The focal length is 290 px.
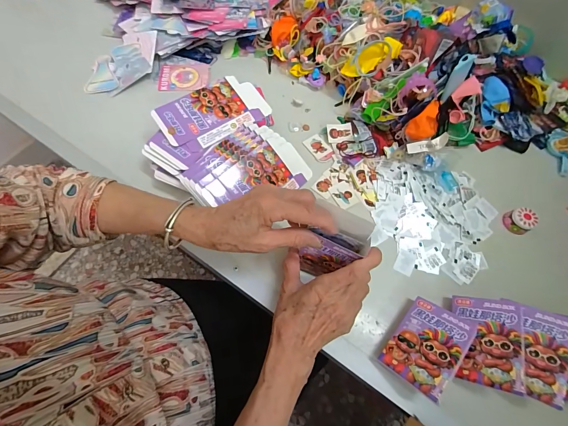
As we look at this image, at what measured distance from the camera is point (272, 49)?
52.3cm

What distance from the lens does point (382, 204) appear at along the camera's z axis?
41.9 cm

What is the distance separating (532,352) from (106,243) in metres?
1.16

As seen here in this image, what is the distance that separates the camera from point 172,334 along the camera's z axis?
1.229 ft

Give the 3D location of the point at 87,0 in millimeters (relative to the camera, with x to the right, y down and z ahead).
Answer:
(-407, -438, 599)

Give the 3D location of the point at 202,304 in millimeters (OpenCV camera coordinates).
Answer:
(-147, 166, 525)

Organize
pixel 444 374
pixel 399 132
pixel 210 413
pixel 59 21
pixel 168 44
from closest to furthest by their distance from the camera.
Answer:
pixel 444 374, pixel 210 413, pixel 399 132, pixel 168 44, pixel 59 21

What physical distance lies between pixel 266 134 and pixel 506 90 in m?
0.38

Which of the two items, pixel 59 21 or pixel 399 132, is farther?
pixel 59 21

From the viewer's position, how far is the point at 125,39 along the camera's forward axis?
0.53 m

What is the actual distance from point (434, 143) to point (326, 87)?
21.2cm

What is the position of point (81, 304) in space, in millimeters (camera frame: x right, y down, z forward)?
(-196, 88, 280)

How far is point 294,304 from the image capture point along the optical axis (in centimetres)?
30.7

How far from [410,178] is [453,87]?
0.15 m

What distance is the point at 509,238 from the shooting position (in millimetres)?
406

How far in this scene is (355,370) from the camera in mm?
333

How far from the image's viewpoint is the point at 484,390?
330mm

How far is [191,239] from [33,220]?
15.0cm

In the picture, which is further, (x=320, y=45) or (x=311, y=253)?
(x=320, y=45)

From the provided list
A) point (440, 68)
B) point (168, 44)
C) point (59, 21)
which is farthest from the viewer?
point (59, 21)

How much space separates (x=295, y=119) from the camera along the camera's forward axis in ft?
1.60

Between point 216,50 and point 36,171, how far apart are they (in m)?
0.38

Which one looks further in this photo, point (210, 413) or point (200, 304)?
point (200, 304)
